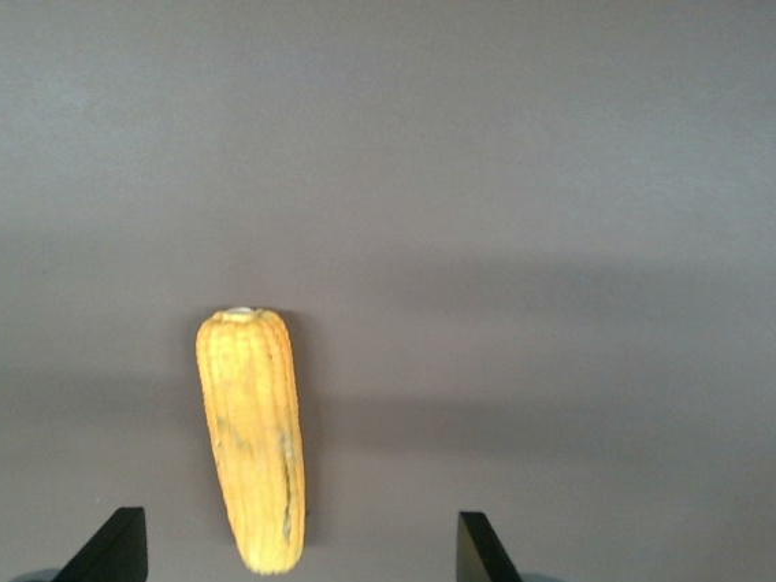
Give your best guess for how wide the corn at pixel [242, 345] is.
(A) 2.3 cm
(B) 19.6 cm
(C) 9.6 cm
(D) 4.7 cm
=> (D) 4.7 cm
